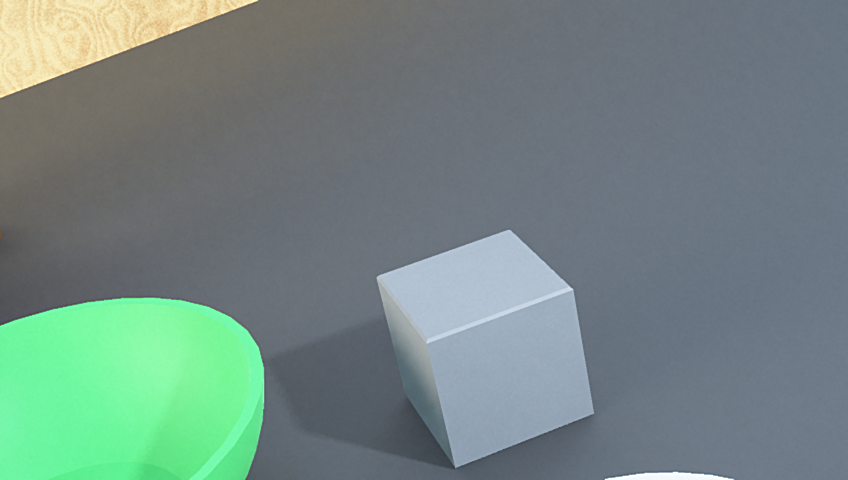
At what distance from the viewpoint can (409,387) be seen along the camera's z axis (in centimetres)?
35.4

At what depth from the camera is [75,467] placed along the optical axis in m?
0.36

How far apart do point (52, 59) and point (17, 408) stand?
440 millimetres

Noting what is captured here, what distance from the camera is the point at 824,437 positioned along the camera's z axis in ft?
1.03

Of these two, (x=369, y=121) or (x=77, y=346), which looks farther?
(x=369, y=121)

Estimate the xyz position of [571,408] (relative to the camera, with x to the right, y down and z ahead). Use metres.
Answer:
(0.038, 0.043, 0.335)

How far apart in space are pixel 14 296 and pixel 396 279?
0.617ft

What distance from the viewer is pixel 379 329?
1.306 feet

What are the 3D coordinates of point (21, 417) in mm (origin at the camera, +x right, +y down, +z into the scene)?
(-111, 49, 361)

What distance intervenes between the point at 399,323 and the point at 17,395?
111 mm

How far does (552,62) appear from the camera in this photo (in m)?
0.57

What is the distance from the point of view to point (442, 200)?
0.47 m

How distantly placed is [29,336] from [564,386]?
148 mm

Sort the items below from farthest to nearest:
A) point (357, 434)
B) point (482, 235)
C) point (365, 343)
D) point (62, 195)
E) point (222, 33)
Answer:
point (222, 33)
point (62, 195)
point (482, 235)
point (365, 343)
point (357, 434)

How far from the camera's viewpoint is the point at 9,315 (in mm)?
455

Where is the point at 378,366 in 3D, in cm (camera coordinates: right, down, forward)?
(-1.3, 3.7, 38.0)

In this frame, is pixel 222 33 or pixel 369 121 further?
pixel 222 33

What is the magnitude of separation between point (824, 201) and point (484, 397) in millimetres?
151

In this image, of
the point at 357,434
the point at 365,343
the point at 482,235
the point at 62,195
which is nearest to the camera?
the point at 357,434

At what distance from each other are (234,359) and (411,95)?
250mm

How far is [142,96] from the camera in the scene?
63.3cm

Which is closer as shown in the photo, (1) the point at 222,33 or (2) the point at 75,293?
(2) the point at 75,293

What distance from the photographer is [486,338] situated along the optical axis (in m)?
0.32
